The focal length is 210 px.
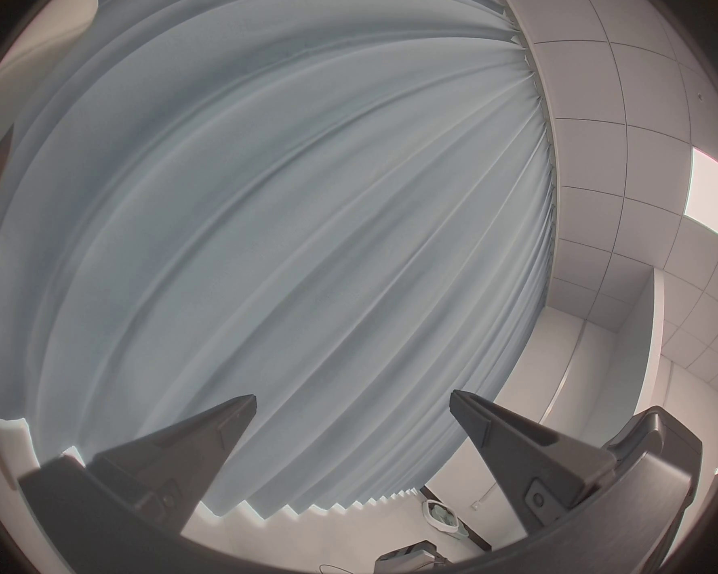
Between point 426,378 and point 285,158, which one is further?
point 426,378

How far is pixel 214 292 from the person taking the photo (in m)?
0.271

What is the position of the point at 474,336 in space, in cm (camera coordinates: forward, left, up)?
(89.4, -54.1, -22.6)

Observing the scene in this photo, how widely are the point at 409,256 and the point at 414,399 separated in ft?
1.987

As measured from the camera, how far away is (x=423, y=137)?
38.8 cm

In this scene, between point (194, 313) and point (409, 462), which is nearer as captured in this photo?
point (194, 313)

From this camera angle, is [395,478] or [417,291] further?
[395,478]

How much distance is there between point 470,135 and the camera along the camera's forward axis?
576 millimetres

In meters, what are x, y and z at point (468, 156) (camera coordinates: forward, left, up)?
(0.562, -0.351, 0.418)

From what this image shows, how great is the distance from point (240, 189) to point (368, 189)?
0.707ft

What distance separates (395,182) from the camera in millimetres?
474

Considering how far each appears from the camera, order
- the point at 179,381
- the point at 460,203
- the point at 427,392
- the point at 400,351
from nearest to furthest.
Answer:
the point at 179,381, the point at 460,203, the point at 400,351, the point at 427,392

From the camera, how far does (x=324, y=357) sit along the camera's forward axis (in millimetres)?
400

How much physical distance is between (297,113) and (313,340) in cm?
40.3

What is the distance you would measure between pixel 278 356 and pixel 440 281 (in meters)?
0.466

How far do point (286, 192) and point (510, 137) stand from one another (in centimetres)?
95.5

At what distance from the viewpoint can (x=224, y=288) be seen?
275 mm

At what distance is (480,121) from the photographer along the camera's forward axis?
0.586m

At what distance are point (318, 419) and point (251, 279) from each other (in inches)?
15.55

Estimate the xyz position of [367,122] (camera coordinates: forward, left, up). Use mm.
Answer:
(362, -19, 337)

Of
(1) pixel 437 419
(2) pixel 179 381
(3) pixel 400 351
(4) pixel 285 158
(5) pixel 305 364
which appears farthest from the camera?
(1) pixel 437 419

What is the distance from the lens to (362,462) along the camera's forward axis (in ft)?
2.365

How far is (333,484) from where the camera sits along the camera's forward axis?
2.212ft
